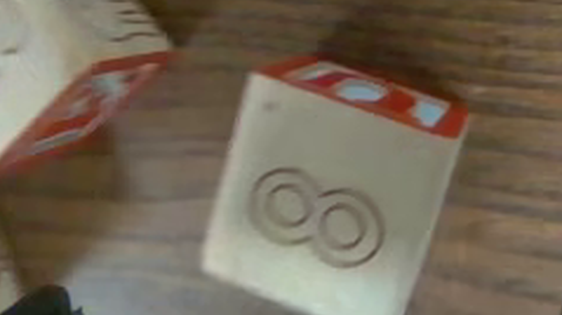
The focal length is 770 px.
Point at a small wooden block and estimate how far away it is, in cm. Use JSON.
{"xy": [346, 144], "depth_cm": 10.7}
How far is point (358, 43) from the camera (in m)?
0.14
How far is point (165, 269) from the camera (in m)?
0.15
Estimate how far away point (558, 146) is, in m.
0.13
